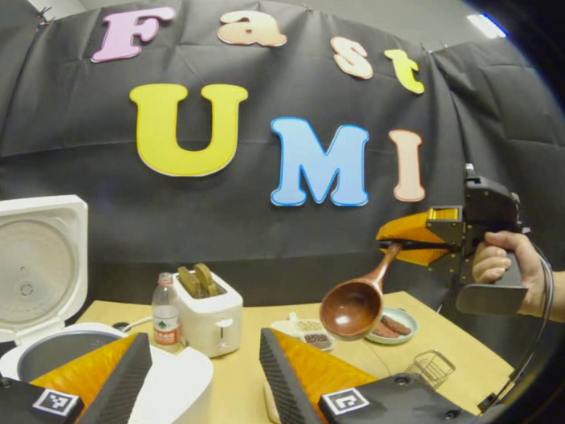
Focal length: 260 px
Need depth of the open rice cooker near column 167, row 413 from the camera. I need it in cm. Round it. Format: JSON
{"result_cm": 17}
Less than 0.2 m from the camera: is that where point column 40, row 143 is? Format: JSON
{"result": false}
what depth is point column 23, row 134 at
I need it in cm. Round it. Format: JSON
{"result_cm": 48}
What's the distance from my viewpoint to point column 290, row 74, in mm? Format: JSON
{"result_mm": 787}
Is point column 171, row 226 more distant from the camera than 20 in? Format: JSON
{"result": true}
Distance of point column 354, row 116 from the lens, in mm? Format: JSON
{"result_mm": 863}
